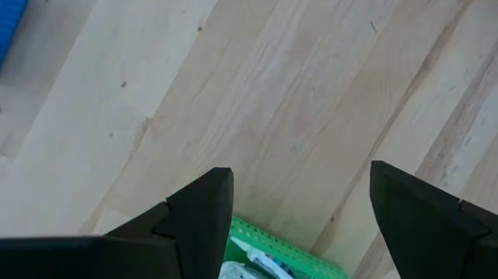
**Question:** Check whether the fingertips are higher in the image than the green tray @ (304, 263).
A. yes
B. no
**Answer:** A

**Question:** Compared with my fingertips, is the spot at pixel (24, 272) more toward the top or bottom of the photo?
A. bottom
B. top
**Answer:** A

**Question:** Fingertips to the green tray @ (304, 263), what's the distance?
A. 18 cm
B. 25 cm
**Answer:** A

